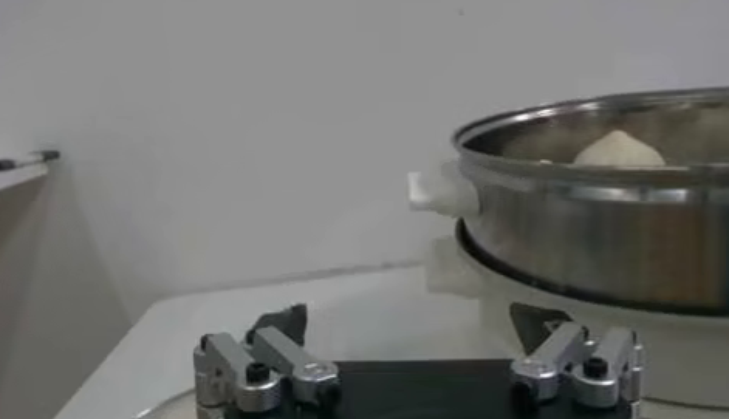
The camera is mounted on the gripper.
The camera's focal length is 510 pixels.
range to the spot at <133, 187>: 27.3 inches
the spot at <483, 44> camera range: 24.8 inches
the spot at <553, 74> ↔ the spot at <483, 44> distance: 3.9 inches
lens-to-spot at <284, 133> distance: 26.3 inches
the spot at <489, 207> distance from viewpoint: 12.1 inches
